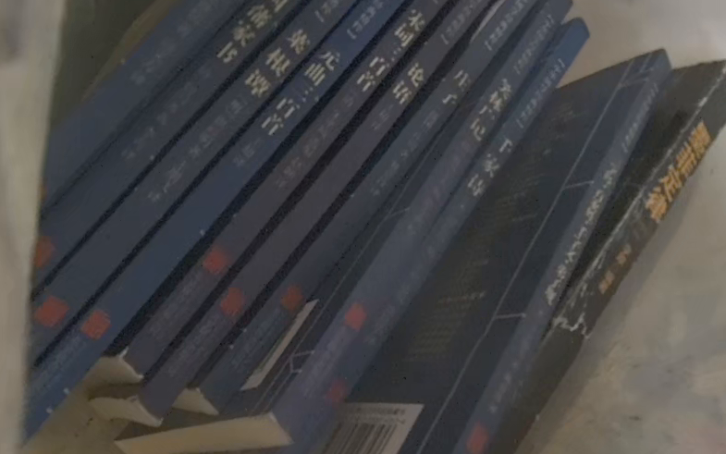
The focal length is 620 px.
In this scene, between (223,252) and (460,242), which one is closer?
(223,252)

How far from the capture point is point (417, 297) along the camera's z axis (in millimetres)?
195

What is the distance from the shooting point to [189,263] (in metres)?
0.174

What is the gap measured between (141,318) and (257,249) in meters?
0.039

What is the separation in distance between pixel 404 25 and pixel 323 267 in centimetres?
7.7

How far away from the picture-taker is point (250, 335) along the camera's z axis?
0.176 meters

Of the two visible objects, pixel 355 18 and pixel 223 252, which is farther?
pixel 355 18

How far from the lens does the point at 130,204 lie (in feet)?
0.554

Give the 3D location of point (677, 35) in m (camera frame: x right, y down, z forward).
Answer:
(0.107, -0.059, 0.245)

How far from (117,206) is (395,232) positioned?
8.1cm

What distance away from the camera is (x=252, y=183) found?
18.4 centimetres

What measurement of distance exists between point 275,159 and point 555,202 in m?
0.087

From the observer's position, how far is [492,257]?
193 millimetres

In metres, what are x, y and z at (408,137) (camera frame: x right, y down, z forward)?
(0.013, -0.024, 0.205)

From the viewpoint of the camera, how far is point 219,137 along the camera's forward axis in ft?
0.597

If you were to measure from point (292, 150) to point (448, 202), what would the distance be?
51mm

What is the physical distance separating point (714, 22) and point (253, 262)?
0.571 feet

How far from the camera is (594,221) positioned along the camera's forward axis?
19.8 cm

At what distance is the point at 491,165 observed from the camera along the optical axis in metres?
0.213

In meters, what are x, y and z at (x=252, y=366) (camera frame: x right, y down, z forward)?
(-0.033, 0.039, 0.176)
